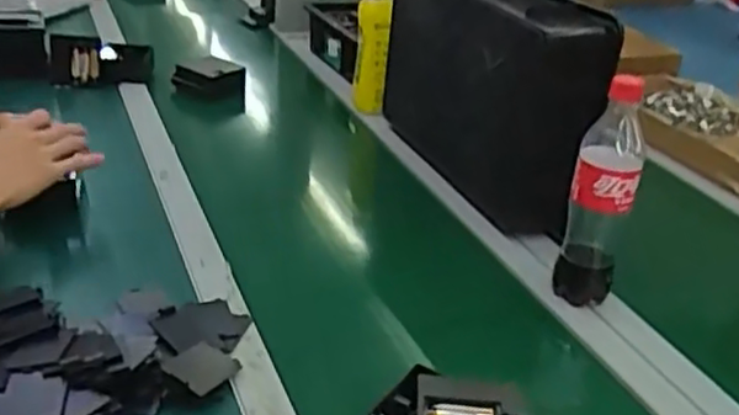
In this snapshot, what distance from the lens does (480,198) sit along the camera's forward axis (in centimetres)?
109.6

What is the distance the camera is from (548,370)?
3.111 ft

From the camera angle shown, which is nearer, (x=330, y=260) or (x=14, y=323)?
(x=14, y=323)

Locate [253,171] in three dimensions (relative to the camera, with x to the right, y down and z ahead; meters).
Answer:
(-0.201, -0.062, 1.426)

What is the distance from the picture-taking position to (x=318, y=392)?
152.6 cm

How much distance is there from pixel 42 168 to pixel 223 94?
51.9 centimetres

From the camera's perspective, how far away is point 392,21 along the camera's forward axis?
4.066ft

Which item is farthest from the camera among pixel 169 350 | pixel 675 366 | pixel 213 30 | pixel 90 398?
pixel 213 30

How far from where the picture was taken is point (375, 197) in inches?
54.49

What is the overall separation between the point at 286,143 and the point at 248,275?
265mm

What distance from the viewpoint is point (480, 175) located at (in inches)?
42.78

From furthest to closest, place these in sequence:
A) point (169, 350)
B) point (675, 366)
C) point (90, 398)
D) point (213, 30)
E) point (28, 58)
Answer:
point (213, 30), point (28, 58), point (675, 366), point (169, 350), point (90, 398)

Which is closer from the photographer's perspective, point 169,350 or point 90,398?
point 90,398

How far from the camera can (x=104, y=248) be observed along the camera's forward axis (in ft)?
3.259

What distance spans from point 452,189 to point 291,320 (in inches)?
19.76

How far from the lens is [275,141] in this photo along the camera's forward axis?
142.6cm

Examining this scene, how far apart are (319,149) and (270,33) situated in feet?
1.567

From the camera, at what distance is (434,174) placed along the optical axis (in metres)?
1.239

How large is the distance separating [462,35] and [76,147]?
0.491m

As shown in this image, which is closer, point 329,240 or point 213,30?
point 329,240

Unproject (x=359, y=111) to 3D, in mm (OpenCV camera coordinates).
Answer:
(-17, -158, 1354)

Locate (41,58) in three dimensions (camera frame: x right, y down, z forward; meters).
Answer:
(-0.543, -0.247, 1.364)

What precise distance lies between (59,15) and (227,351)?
1.138 metres
